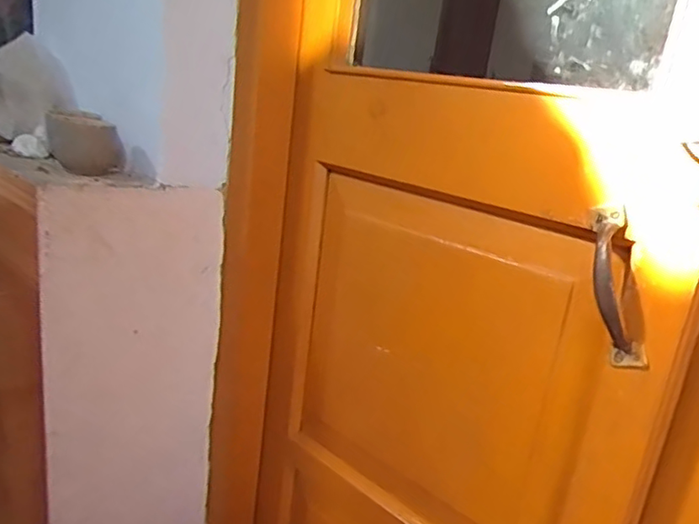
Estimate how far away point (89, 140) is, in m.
0.669
